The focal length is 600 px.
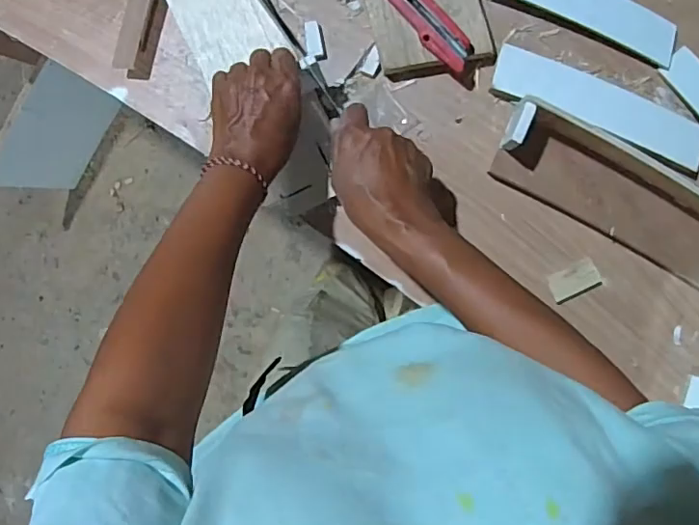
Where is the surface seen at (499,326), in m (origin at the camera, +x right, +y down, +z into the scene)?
(0.094, 0.038, 0.363)

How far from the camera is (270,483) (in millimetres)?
249

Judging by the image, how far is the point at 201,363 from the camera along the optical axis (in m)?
0.320

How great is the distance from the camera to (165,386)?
0.289m

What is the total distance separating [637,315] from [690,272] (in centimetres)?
6.9

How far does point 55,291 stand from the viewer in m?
1.349

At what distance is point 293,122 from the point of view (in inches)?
17.10

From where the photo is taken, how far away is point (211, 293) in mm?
341

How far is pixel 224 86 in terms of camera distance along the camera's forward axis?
442 mm

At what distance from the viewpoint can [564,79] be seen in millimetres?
495

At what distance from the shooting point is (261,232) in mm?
1317

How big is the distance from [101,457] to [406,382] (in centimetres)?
16.6

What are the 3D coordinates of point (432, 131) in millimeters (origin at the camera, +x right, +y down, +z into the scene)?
(72, -116, 510)

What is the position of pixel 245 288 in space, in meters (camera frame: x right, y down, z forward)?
(-0.235, 0.057, 1.331)
